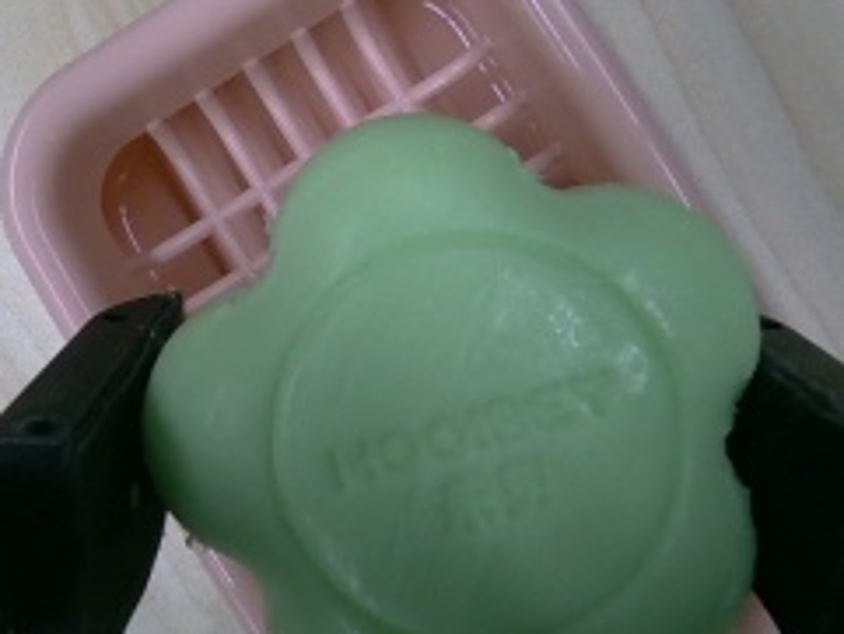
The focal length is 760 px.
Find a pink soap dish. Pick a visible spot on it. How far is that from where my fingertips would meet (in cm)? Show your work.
Where the fingertips would meet: pixel (412, 331), depth ≈ 11.2 cm
Pink soap dish: pixel (397, 8), depth ≈ 11.6 cm
Forward = object depth - fingertip depth = 11.6 - 11.2 = 0.4 cm
Right of the fingertips ≈ -0.2 cm
Down from the fingertips ≈ -4.9 cm
Straight-line distance = √(forward² + right² + down²) = √(0.4² + (-0.2)² + (-4.9)²) = 4.9 cm
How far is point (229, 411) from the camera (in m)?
0.07
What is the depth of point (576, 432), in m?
0.07
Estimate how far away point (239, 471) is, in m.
0.07
